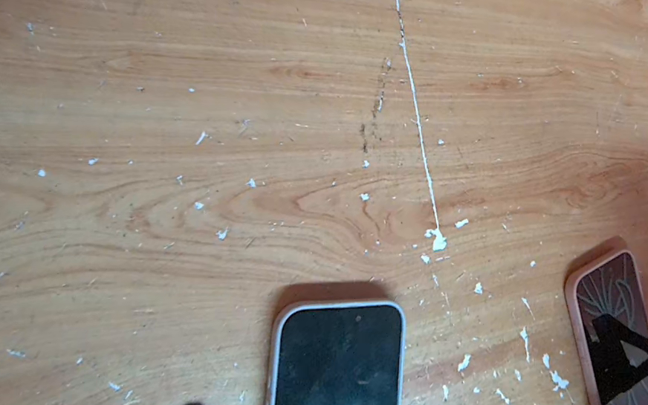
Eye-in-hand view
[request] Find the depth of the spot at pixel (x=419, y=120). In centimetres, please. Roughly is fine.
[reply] Around 31 cm.
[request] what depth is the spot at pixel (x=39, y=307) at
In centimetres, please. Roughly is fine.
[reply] Around 26 cm.
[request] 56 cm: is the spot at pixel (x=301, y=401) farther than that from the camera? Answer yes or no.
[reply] No.
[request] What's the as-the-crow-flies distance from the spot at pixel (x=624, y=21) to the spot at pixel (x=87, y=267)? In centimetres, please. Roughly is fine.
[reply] 42 cm
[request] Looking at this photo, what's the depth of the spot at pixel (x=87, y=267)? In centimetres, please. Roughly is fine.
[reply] Its depth is about 26 cm.
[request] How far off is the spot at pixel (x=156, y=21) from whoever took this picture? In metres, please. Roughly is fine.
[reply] Approximately 0.27 m.
